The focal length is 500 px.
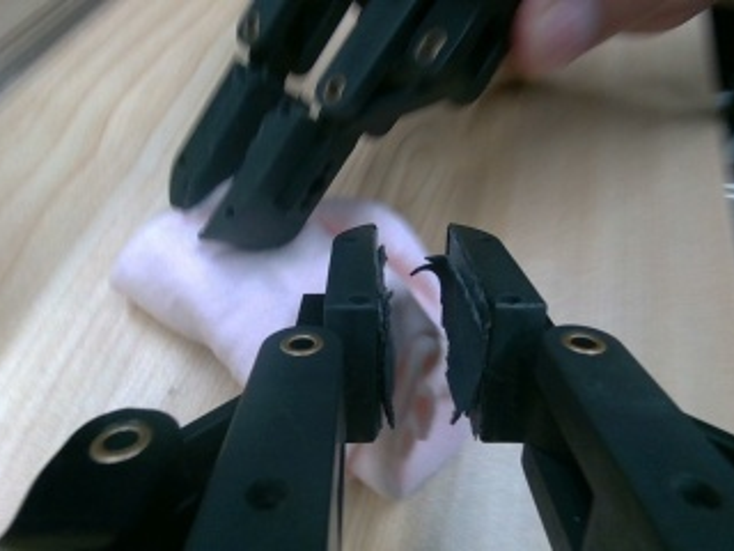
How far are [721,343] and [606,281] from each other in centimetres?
3.9

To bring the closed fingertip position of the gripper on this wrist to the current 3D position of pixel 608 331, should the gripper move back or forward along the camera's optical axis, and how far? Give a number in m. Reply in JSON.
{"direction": "forward", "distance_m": 0.040}

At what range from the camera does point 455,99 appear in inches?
4.58

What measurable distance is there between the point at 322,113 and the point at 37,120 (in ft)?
0.445

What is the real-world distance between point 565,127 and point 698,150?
0.056 metres

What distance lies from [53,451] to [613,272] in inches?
6.76

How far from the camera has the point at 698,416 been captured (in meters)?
0.140

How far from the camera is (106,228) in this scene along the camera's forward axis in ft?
0.527

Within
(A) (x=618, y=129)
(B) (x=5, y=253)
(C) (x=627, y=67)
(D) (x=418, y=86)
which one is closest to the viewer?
(D) (x=418, y=86)

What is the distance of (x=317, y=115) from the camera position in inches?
4.52

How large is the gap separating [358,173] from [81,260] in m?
0.095

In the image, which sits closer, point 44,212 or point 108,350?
point 108,350

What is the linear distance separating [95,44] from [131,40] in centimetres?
1.5

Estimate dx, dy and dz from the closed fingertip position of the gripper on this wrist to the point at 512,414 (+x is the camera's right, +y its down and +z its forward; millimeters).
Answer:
(9, 14, -40)

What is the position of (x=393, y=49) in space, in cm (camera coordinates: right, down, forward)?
(0.6, -4.8, 10.5)

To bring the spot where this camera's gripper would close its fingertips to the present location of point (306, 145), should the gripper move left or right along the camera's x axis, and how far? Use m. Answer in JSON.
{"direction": "left", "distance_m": 0.026}

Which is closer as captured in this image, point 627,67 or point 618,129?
point 618,129

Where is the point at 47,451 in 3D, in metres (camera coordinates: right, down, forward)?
(-0.079, 0.044, 0.123)

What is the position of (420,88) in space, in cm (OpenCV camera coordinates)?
(1.2, -4.1, 10.9)

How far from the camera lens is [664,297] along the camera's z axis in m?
0.161

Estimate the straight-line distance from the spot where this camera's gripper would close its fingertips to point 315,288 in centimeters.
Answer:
2.7

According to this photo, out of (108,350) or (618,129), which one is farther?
(618,129)

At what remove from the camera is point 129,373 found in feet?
0.444

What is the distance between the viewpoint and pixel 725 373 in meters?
0.148

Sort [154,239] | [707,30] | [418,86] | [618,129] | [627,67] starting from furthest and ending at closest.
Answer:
[707,30]
[627,67]
[618,129]
[154,239]
[418,86]

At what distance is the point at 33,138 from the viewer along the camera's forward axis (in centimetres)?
18.0

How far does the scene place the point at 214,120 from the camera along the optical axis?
122 millimetres
